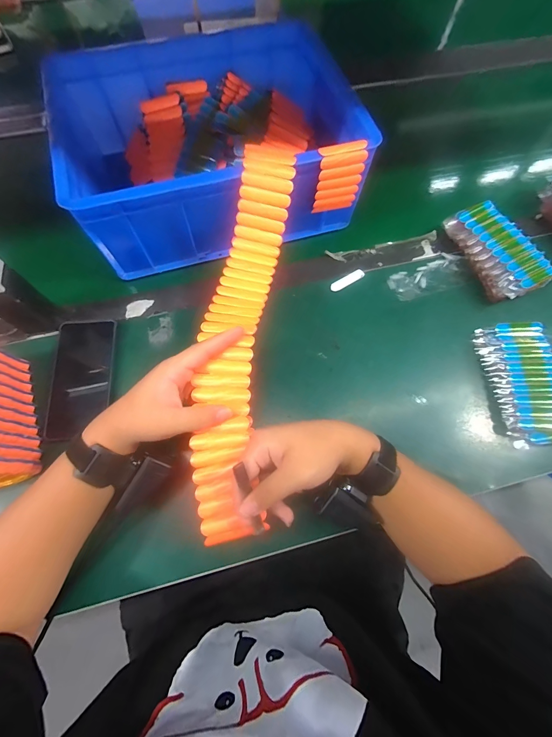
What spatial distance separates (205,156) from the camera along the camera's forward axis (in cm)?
49.5

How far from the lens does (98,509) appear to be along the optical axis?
0.342m

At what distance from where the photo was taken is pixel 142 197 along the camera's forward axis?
0.372 meters

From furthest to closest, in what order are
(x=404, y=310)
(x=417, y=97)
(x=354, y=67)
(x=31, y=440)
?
1. (x=417, y=97)
2. (x=354, y=67)
3. (x=404, y=310)
4. (x=31, y=440)

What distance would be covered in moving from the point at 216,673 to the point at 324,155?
62.7 centimetres

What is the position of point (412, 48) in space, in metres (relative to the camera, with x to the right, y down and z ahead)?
(0.392, -0.920, 0.893)

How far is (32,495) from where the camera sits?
306 mm

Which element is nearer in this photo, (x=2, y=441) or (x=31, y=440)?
(x=2, y=441)

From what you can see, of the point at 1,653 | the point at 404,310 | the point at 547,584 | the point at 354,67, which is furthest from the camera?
the point at 354,67

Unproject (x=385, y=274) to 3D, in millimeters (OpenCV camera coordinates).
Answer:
(174, -149, 493)

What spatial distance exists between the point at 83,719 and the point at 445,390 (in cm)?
54.6

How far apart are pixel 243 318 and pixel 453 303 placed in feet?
1.102

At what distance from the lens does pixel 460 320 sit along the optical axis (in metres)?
0.469

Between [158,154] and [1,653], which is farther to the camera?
[158,154]

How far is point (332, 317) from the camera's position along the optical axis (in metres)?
0.467

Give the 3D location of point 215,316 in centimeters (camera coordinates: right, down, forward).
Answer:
(-7.0, -6.0, 36.0)

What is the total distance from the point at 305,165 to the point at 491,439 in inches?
16.97

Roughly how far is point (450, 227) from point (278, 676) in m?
0.621

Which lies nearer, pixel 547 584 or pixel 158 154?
pixel 547 584

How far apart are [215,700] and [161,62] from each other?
2.735 feet

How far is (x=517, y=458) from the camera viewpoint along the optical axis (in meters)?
0.403

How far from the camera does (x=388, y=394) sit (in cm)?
45.2

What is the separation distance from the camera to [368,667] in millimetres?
284
